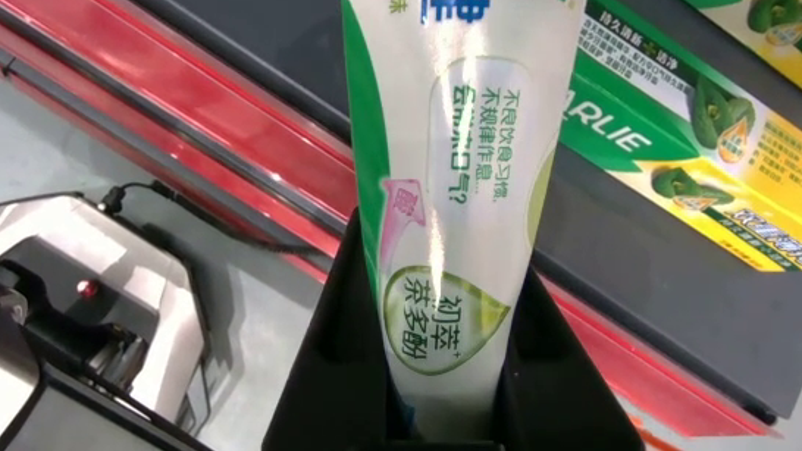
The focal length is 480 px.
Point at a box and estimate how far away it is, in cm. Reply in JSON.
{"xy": [666, 125], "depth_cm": 17.6}
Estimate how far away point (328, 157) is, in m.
0.211
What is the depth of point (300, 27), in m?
0.206
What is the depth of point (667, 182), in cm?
20.5
